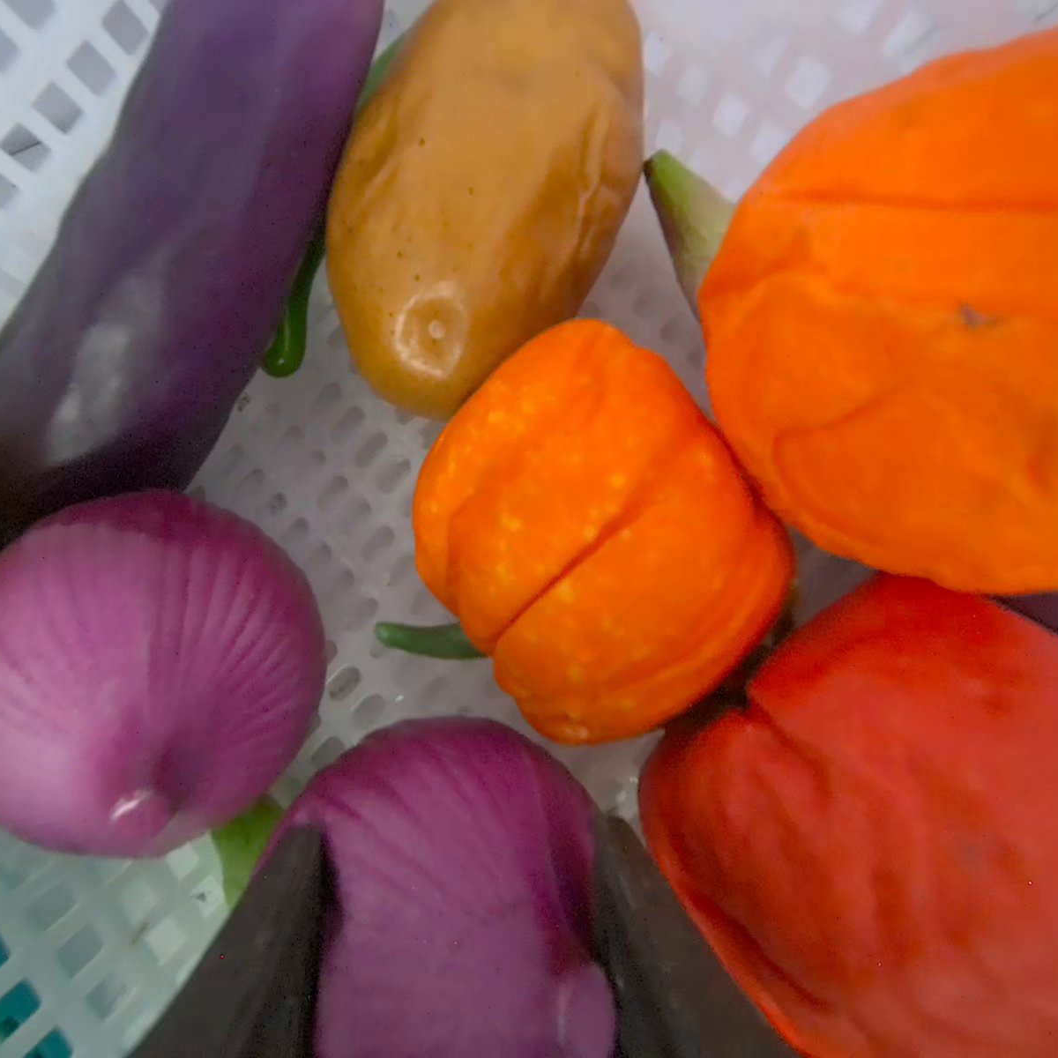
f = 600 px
**Drag the purple eggplant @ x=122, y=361 horizontally toward the nearest side edge of the frame. Which of its sides is at the front, right or left?**
Left.

**A card covers exactly one half of the image, right or left. Which half must it be if the purple eggplant is showing?**
Right.

